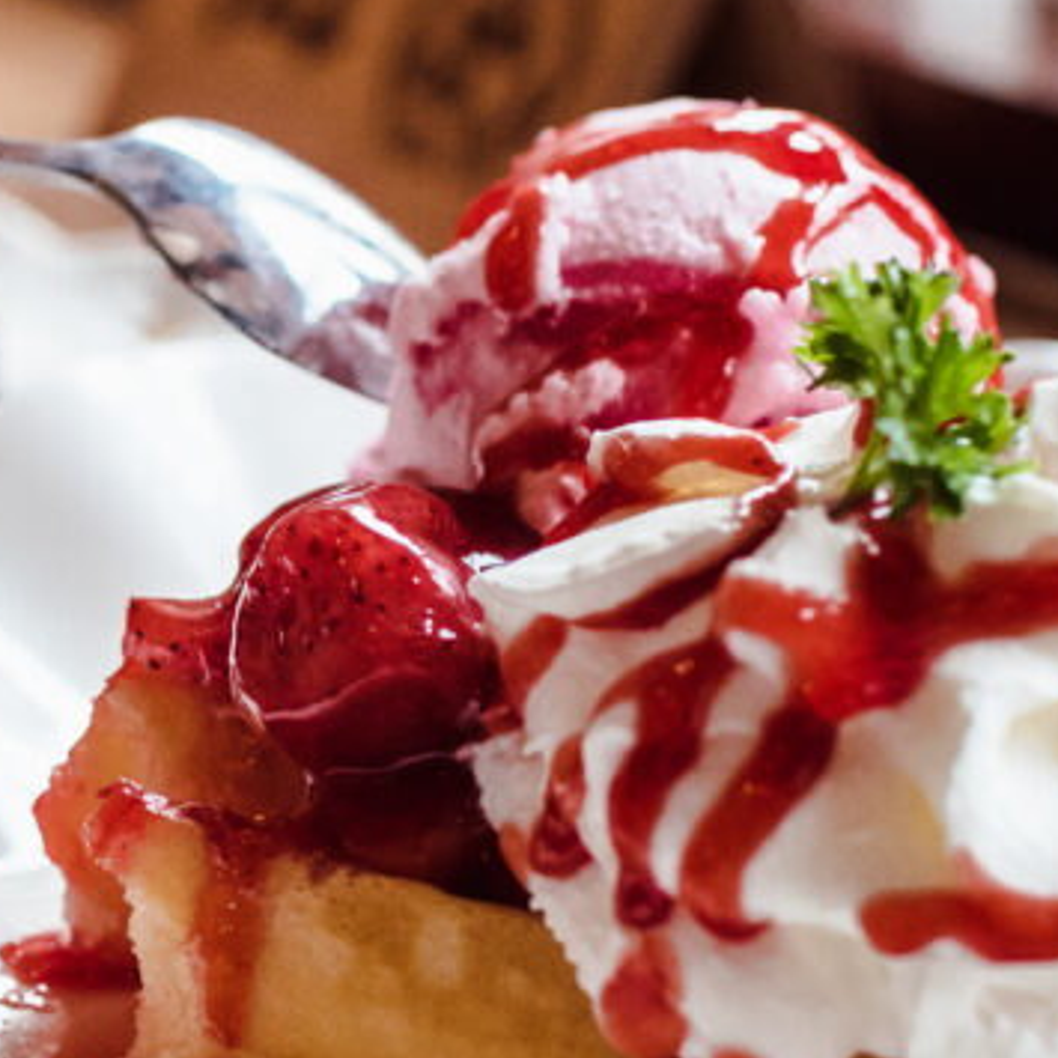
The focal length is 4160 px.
Find the true width of the strawberry slice at (362, 630). In mm, please. No need to be exact.
24 millimeters.
How far does the cream swirl lie from the point of view of this shot? In mm, please. No need to be exact.
320 millimeters.
What's the depth to the strawberry slice at (362, 630)? In mm, please. No need to be exact.
350 millimeters.
